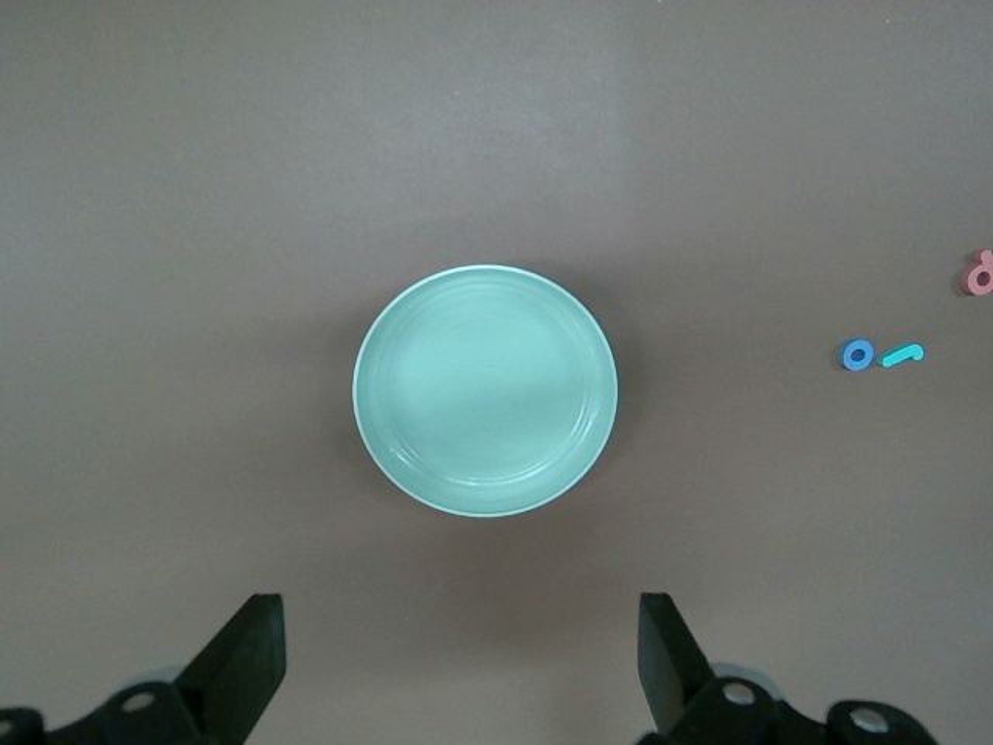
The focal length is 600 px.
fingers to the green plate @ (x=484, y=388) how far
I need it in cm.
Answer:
roughly 31.2 centimetres
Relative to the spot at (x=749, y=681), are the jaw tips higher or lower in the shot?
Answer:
higher
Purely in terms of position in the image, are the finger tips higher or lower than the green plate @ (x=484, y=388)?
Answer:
lower
